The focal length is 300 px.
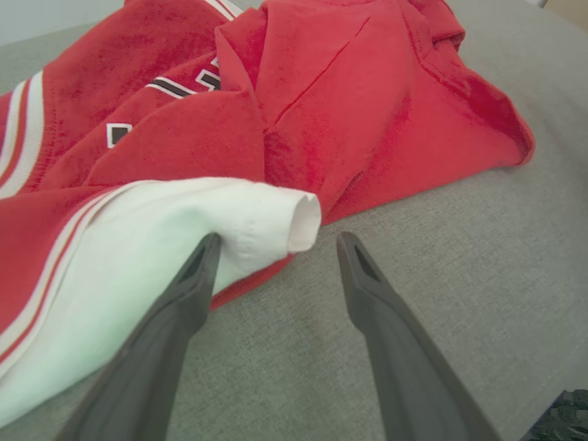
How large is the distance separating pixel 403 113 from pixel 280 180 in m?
0.108

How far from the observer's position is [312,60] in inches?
7.71

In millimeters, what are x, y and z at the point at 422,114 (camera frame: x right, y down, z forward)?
(90, -75, 218)

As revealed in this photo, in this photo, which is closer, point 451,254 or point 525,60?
point 451,254

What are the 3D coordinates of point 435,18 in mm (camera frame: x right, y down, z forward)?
(111, -158, 240)

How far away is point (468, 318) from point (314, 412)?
0.097 metres

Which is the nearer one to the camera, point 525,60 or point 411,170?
point 411,170

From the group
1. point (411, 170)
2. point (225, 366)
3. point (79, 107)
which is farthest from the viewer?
point (411, 170)

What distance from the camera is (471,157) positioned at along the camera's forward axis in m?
0.211

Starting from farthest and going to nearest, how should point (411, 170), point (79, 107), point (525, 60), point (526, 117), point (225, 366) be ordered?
point (525, 60), point (526, 117), point (411, 170), point (79, 107), point (225, 366)

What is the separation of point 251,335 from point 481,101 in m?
0.227

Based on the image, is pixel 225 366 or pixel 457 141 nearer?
pixel 225 366

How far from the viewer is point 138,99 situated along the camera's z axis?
0.162 metres

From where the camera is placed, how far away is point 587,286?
184 millimetres

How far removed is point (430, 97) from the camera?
224mm

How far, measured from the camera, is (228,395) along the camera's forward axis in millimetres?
123

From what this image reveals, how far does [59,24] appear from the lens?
24.5 cm

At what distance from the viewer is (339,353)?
0.462 ft

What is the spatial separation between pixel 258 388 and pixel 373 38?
22.3 centimetres

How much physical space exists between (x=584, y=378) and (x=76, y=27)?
432mm

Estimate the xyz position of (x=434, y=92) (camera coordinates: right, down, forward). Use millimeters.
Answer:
(103, -94, 227)

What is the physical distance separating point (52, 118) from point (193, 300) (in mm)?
147

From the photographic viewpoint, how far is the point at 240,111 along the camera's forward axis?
15.4 cm
